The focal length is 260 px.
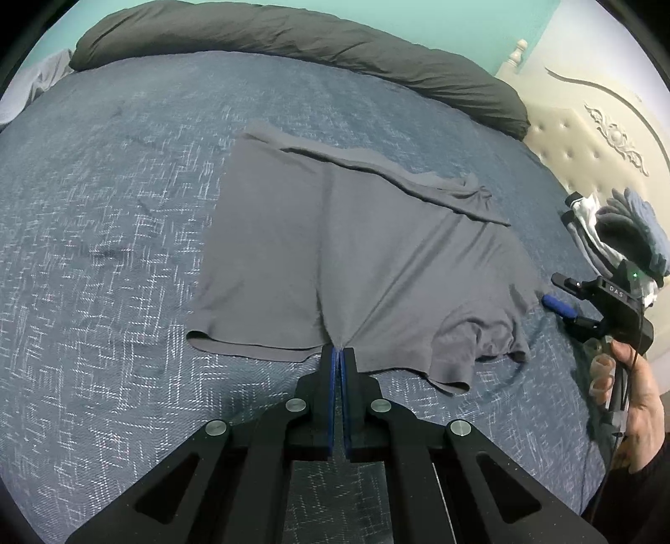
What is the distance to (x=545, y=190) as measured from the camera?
1.974 feet

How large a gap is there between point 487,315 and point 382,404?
17.1cm

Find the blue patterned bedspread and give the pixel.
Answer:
(105, 230)

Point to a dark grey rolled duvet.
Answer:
[293, 46]

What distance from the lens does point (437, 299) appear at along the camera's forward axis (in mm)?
194

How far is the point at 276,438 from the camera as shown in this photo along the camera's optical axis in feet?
0.212

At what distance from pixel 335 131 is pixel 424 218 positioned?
0.590ft

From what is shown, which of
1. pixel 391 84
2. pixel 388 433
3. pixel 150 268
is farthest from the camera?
pixel 391 84

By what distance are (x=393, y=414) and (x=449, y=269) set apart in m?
0.178

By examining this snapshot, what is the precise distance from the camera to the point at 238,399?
11.6 centimetres

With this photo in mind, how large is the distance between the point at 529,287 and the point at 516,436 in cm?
19.6

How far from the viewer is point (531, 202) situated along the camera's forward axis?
0.465 meters

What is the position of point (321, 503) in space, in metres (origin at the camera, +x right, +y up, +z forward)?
(-0.007, -0.112, 0.096)

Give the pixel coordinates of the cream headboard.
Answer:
(595, 138)

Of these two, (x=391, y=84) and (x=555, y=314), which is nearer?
(x=555, y=314)

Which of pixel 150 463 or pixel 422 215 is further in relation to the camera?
pixel 422 215

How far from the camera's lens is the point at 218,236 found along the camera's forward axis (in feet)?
0.531

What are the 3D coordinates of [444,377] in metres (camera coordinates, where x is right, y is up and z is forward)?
(0.077, -0.065, 0.160)

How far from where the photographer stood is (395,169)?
0.287m

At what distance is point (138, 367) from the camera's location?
0.105m
